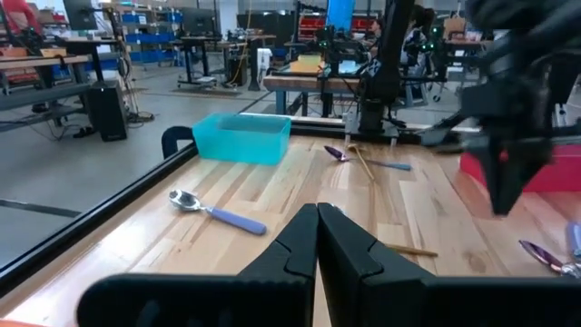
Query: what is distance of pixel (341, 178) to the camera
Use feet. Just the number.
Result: 1.8
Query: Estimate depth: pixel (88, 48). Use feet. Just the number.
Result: 11.0
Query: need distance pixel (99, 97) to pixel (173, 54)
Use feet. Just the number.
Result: 9.8
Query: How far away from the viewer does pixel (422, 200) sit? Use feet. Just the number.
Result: 1.5
